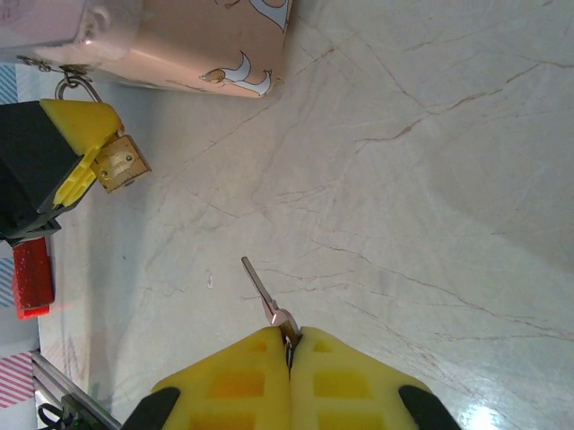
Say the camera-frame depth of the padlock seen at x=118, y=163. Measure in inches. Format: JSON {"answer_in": 8.5}
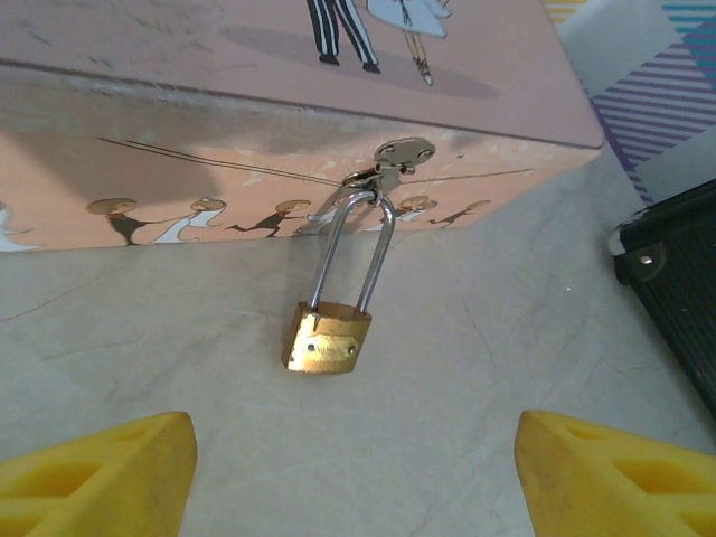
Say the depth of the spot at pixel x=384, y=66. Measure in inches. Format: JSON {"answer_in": 5.2}
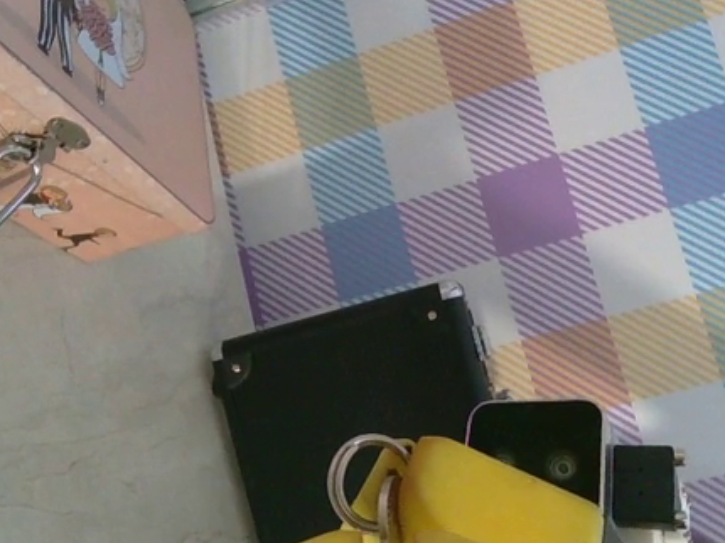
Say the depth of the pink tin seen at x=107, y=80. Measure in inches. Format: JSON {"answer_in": 13.2}
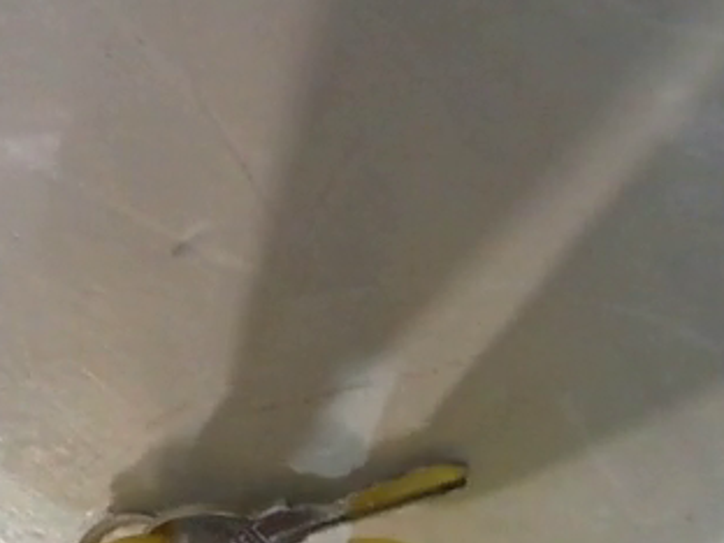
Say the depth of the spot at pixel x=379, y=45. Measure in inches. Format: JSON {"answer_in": 2.7}
